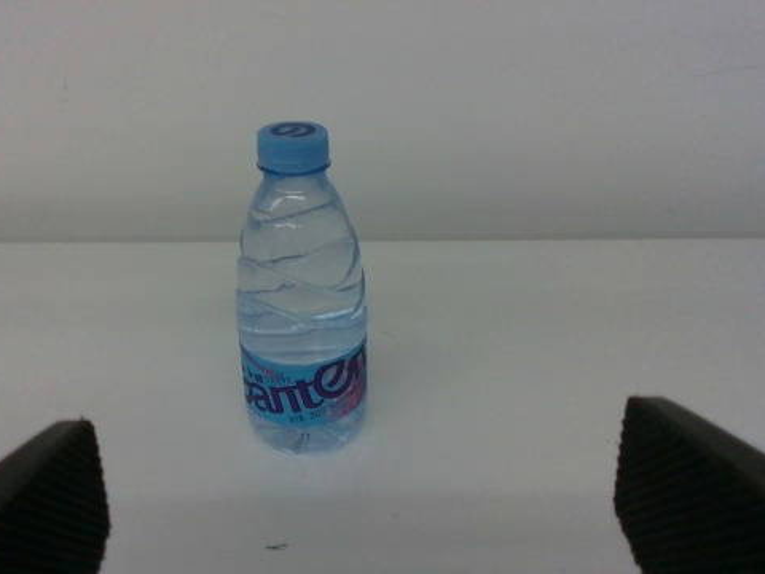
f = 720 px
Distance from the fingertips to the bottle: 20.1 centimeters.
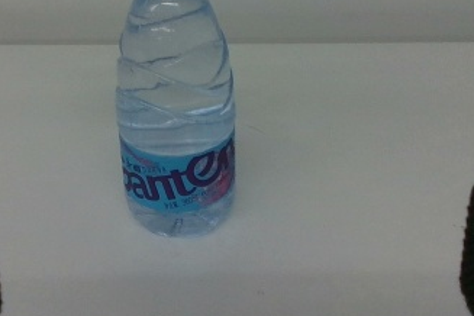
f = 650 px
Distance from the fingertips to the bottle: 20.1 centimeters.
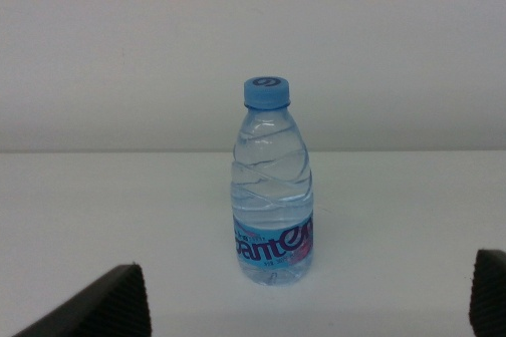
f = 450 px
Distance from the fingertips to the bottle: 20.1 centimeters.
